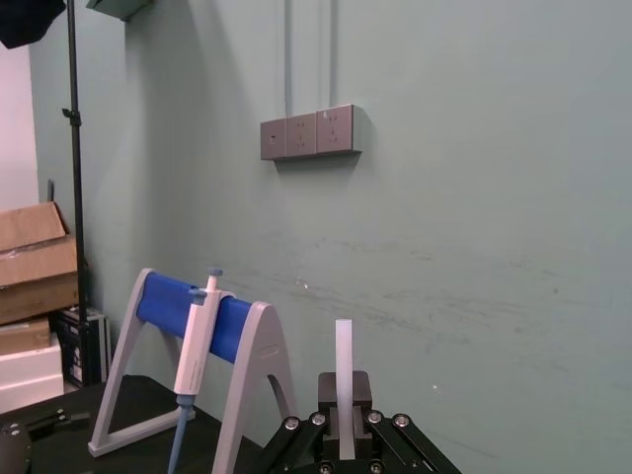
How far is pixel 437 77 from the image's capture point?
2.167 ft

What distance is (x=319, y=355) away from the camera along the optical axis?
87.5 cm

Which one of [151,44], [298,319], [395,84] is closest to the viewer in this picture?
[395,84]

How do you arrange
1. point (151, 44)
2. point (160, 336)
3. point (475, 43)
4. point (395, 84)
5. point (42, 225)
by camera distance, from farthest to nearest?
point (42, 225), point (160, 336), point (151, 44), point (395, 84), point (475, 43)

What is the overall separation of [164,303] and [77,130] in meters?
0.73

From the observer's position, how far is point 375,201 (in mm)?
756

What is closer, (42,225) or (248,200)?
(248,200)

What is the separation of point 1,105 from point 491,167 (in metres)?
2.52

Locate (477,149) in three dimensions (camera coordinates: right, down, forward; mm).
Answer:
(255, -152, 627)

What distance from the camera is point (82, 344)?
3.550 ft

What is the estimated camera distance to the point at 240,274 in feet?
3.40

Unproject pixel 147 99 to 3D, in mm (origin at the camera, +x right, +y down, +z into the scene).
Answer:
(-583, -488, 1308)

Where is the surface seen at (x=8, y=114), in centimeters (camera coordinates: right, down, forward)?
(-168.1, -69.9, 208.0)

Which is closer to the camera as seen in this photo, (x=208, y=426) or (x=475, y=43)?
(x=475, y=43)

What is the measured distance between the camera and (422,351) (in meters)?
0.71

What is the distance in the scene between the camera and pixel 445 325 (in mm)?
679

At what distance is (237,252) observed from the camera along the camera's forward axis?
1041 mm

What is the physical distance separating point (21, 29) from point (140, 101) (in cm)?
38.2

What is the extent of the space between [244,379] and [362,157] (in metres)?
0.51

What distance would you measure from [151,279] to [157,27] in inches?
40.68

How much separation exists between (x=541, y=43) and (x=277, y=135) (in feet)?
1.69

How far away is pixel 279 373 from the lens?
1.457ft

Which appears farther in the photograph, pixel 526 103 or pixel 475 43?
pixel 475 43
